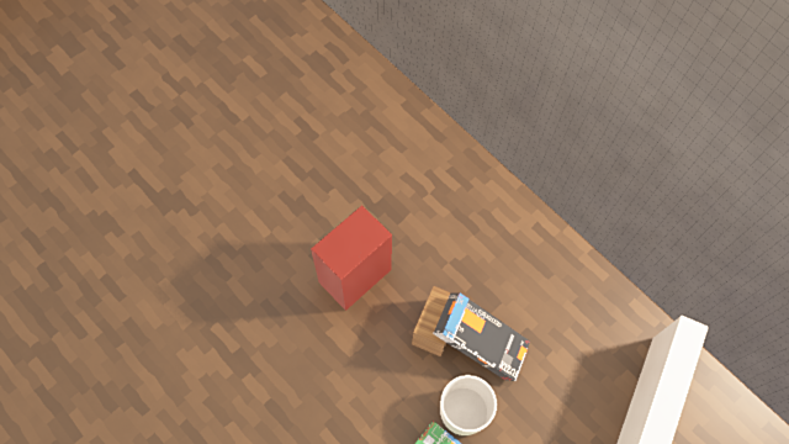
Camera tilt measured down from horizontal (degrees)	68
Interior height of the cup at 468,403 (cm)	5
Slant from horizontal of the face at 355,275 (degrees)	89
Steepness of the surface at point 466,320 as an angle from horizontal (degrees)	35
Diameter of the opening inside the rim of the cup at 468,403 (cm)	6
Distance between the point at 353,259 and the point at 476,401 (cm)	24
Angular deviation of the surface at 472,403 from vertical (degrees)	90
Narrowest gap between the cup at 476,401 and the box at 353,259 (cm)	16
